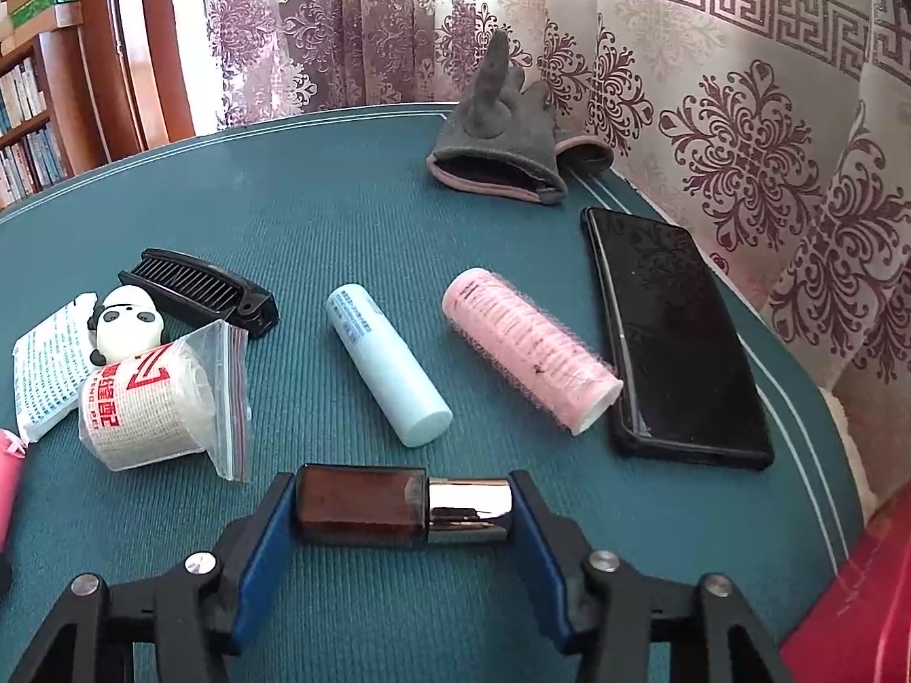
**To get to the black phone, must the gold cap at (x=471, y=510) move right or left in the picture?
A: right B: left**
A: right

**Suppose the black phone doesn't move. Would the gold cap at (x=471, y=510) have to travel farther from the camera or closer to the camera to reach it?
A: closer B: farther**
B: farther

**left or right: which way does the light blue tube go to reach the black phone?
A: left B: right**
B: right

**Is the light blue tube located up or down from the gold cap at (x=471, y=510), as seen in the picture?
A: up B: down**
A: up

**With respect to the black phone, does the gold cap at (x=471, y=510) appear down or up in the frame?
A: up B: down**
B: down

**Is the light blue tube narrow enough for the fingers, given they open to 2 in?
A: No B: Yes**
B: Yes

**The bag at (x=156, y=409): which way does the black phone have to move to get there, right or left?
A: left B: right**
A: left

